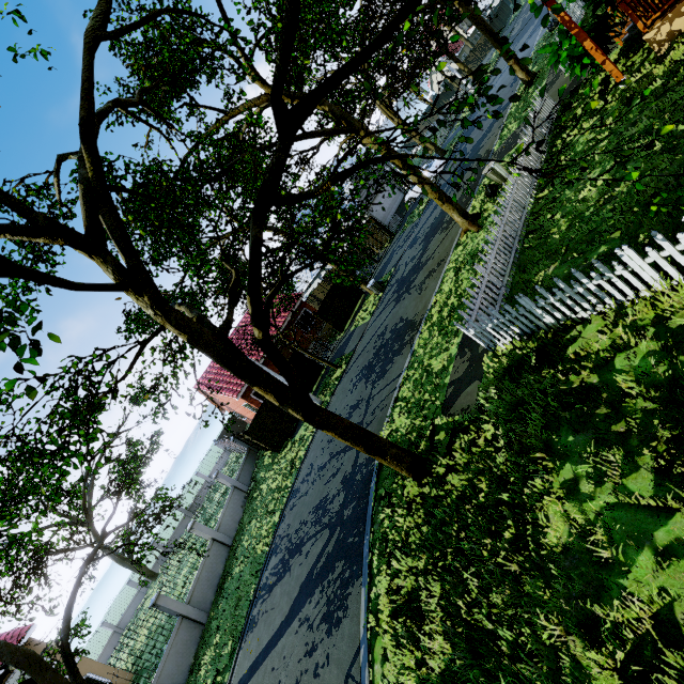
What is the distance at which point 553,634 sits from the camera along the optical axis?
13.0 ft

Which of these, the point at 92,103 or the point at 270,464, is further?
the point at 270,464

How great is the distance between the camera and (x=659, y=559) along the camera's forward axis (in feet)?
11.3

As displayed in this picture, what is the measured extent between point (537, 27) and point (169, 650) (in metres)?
46.7

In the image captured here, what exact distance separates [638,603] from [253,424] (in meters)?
19.0

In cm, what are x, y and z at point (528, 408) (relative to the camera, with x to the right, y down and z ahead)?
(346, 124, 634)

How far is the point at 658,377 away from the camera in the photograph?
4562 millimetres

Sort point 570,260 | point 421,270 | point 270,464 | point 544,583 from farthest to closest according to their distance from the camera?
point 270,464 → point 421,270 → point 570,260 → point 544,583

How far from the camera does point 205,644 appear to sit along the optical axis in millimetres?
13656

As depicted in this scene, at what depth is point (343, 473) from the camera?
11.8 metres

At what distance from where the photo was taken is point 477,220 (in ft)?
46.4

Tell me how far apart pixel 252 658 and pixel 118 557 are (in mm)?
29349

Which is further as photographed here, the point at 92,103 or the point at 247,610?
the point at 247,610

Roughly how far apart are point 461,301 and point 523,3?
60285 millimetres

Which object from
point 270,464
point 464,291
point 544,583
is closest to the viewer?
point 544,583

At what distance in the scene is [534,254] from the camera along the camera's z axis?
350 inches

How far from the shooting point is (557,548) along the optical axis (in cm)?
438

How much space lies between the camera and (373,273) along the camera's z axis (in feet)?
89.6

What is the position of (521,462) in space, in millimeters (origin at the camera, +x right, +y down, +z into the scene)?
(2953, 1983, 5641)

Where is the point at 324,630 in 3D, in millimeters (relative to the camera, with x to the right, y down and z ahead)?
(-410, 6691, 7945)

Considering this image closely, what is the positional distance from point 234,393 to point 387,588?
2056cm

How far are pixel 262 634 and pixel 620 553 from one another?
10.7 meters

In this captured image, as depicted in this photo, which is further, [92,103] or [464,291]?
[464,291]
